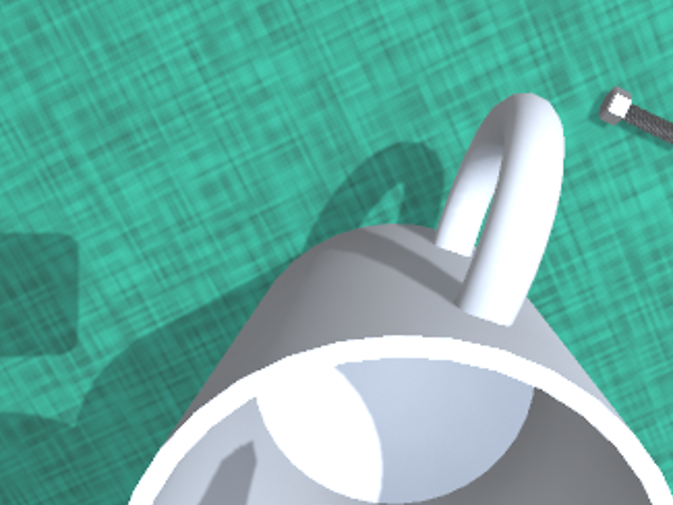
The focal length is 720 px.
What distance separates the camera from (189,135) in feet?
0.646

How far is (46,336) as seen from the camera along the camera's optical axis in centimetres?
21.0

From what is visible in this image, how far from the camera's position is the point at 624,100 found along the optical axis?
179 millimetres

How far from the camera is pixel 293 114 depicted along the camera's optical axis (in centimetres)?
19.4

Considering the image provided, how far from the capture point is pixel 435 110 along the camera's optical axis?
0.626ft

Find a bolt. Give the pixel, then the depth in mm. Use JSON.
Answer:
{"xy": [640, 119], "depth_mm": 182}

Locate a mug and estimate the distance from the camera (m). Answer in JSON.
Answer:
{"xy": [448, 481], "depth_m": 0.206}

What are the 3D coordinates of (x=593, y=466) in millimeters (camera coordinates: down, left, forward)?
(43, -52, 141)

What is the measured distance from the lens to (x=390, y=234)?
17.8 cm

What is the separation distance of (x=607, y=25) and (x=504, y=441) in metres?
0.117

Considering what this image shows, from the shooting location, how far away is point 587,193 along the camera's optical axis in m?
0.192

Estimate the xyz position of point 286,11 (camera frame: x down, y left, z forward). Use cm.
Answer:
(-6.1, 1.2, 18.9)

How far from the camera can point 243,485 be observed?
17.3 cm
